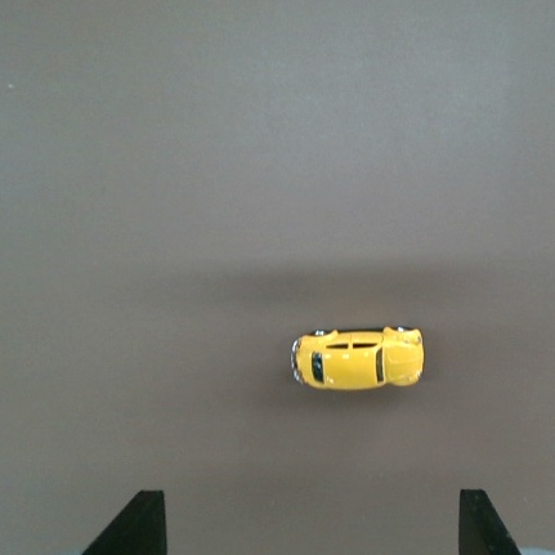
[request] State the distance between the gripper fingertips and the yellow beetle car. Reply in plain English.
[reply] Distance from the fingertips to the yellow beetle car: 23.2 centimeters.
